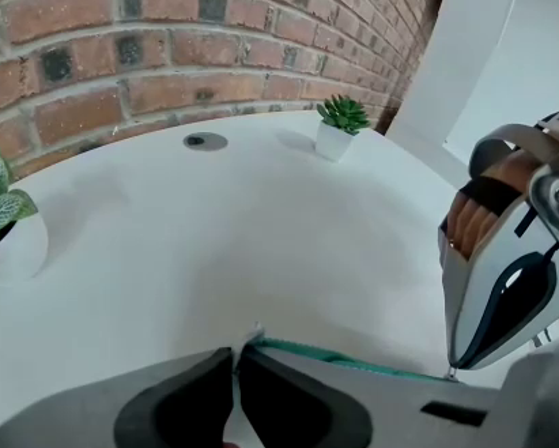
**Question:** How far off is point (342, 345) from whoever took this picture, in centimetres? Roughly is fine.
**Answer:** 12cm.

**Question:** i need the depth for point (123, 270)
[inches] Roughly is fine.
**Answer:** 4in.

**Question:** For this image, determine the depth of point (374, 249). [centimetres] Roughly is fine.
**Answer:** 20cm.

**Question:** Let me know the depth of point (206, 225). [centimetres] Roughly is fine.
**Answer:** 16cm.

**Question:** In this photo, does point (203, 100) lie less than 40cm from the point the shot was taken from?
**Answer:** Yes.

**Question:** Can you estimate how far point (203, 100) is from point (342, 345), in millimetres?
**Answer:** 354mm.

